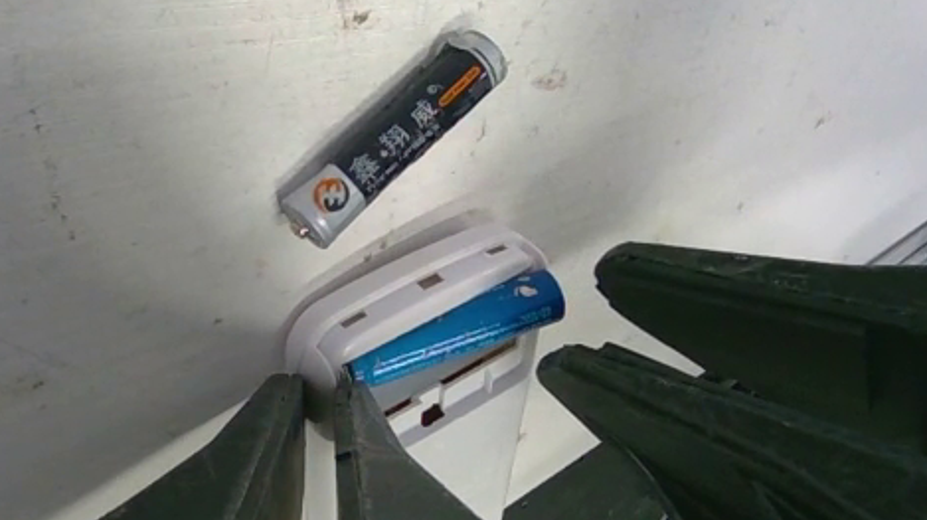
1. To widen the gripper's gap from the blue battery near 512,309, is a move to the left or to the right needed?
left
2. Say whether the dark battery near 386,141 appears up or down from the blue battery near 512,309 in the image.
up
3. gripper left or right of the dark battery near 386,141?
left
